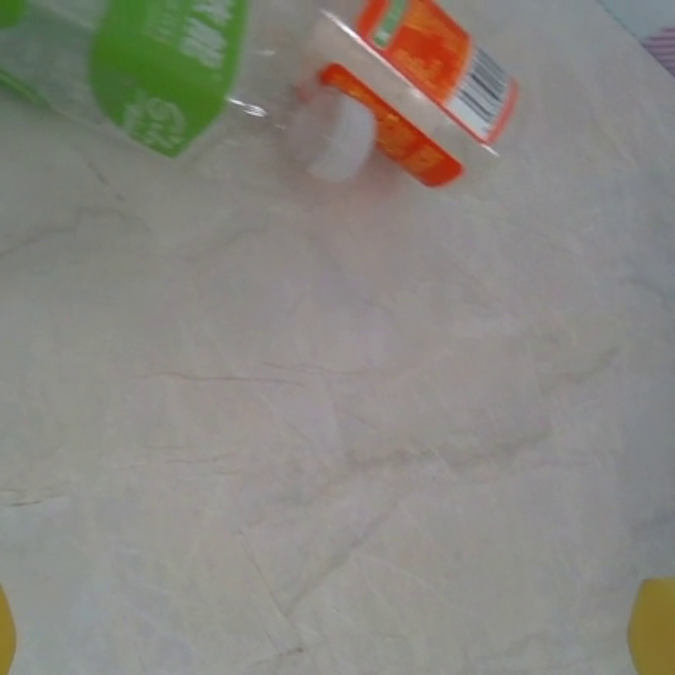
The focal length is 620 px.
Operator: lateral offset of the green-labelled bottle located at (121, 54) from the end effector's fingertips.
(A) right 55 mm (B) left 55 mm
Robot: B
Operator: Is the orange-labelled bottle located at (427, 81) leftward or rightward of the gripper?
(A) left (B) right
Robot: B
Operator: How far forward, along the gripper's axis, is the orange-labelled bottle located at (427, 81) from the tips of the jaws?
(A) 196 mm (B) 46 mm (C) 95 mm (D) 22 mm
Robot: A
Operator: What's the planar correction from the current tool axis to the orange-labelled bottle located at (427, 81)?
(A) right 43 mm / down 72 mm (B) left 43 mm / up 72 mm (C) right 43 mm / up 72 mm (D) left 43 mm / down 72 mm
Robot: C
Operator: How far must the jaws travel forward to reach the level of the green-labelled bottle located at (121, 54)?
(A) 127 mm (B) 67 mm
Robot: A
